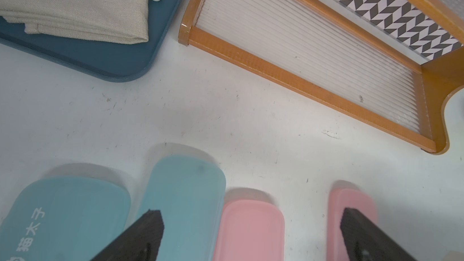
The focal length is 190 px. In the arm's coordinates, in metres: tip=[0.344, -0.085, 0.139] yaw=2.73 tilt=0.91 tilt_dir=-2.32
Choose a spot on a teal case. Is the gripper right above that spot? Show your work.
Teal case: pixel (187, 189)
Going straight down, the gripper lands at: (197, 199)
Error right in the picture ~ -0.011 m
Error up in the picture ~ 0.010 m
Picture right, in the arm's axes = (cos(yaw), sin(yaw)) = (cos(2.73), sin(2.73)) = (-0.916, 0.400)
Picture up, in the arm's axes = (-sin(yaw), cos(yaw)) = (-0.400, -0.916)
Move = error right * picture right + error up * picture up = -0.011 * (-0.916, 0.400) + 0.010 * (-0.400, -0.916) = (0.006, -0.014) m
Target = tip + move = (0.344, -0.085) + (0.006, -0.014) = (0.350, -0.099) m
Length of the move = sqrt(0.006**2 + (-0.014)**2) = 0.015 m
Lined up (within 0.02 m)? 0.015 < 0.02, so yes
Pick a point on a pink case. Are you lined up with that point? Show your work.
Pink case: pixel (251, 224)
Going straight down, the gripper lands at: (197, 199)
Error right in the picture ~ 0.063 m
Error up in the picture ~ -0.024 m
Picture right, in the arm's axes = (cos(yaw), sin(yaw)) = (cos(2.73), sin(2.73)) = (-0.916, 0.400)
Picture up, in the arm's axes = (-sin(yaw), cos(yaw)) = (-0.400, -0.916)
Move = error right * picture right + error up * picture up = 0.063 * (-0.916, 0.400) + (-0.024) * (-0.400, -0.916) = (-0.048, 0.047) m
Target = tip + move = (0.344, -0.085) + (-0.048, 0.047) = (0.296, -0.038) m
Length of the move = sqrt((-0.048)**2 + 0.047**2) = 0.067 m
Lined up (within 0.02 m)? 0.067 >= 0.02, so no
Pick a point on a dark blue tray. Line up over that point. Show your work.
Dark blue tray: pixel (102, 58)
Going straight down, the gripper lands at: (197, 199)
Error right in the picture ~ -0.116 m
Error up in the picture ~ 0.137 m
Picture right, in the arm's axes = (cos(yaw), sin(yaw)) = (cos(2.73), sin(2.73)) = (-0.916, 0.400)
Picture up, in the arm's axes = (-sin(yaw), cos(yaw)) = (-0.400, -0.916)
Move = error right * picture right + error up * picture up = -0.116 * (-0.916, 0.400) + 0.137 * (-0.400, -0.916) = (0.051, -0.172) m
Target = tip + move = (0.344, -0.085) + (0.051, -0.172) = (0.395, -0.257) m
Length of the move = sqrt(0.051**2 + (-0.172)**2) = 0.179 m
Already lined up (within 0.02 m)? 0.179 >= 0.02, so no
